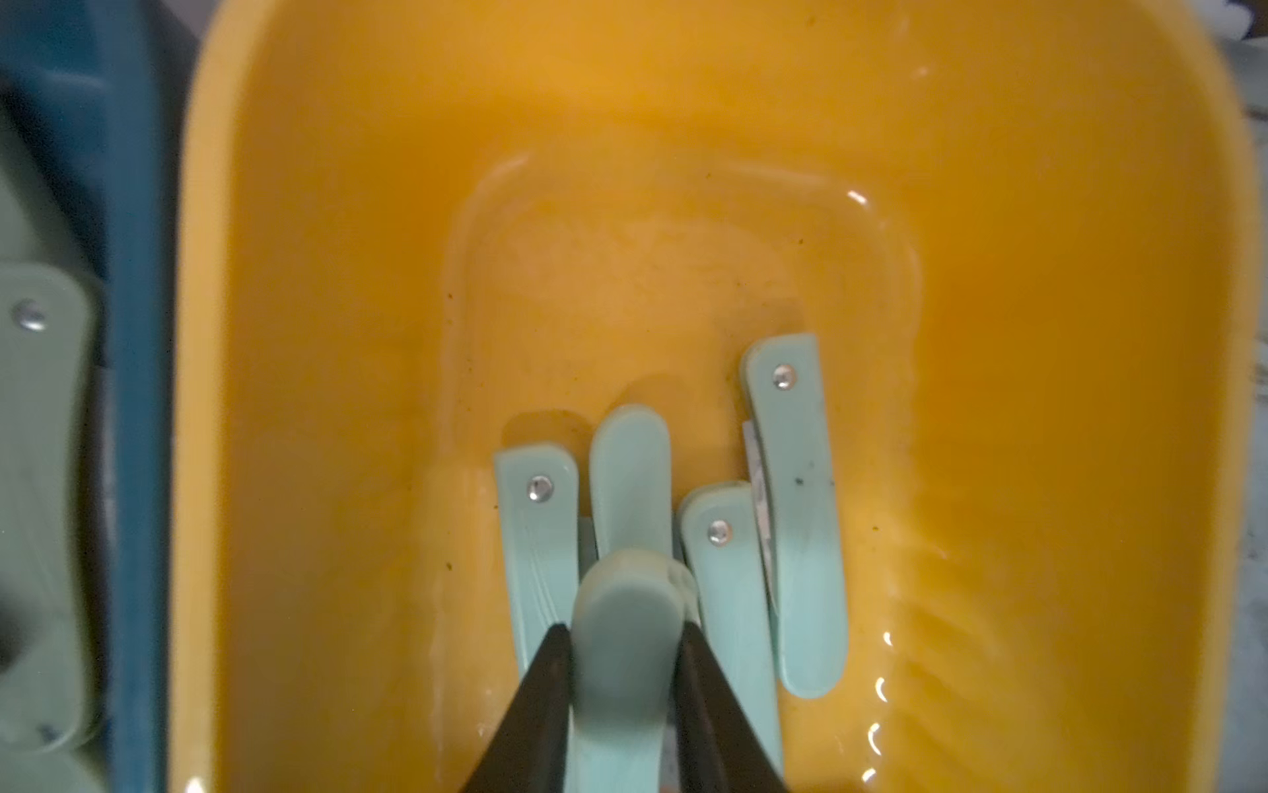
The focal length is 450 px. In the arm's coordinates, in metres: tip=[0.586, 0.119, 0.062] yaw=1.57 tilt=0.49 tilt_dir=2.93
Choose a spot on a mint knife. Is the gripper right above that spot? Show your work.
Mint knife: at (621, 589)
Spot straight below the gripper: (626, 648)
Offset right in the picture ≈ -0.003 m
Offset up in the picture ≈ 0.017 m
Picture right, in the arm's axes = (cos(yaw), sin(yaw)) = (cos(1.57), sin(1.57)) = (0.001, 1.000)
Picture up, in the arm's axes = (-sin(yaw), cos(yaw)) = (-1.000, 0.001)
Move = offset right × picture right + offset up × picture up = -0.003 × (0.001, 1.000) + 0.017 × (-1.000, 0.001) = (-0.017, -0.003) m
Target = tip + move = (0.586, 0.119) + (-0.017, -0.003) = (0.569, 0.116) m
Distance to move = √((-0.017)² + (-0.003)²) = 0.017 m
Lined up (within 0.02 m)? 0.017 < 0.02, so yes
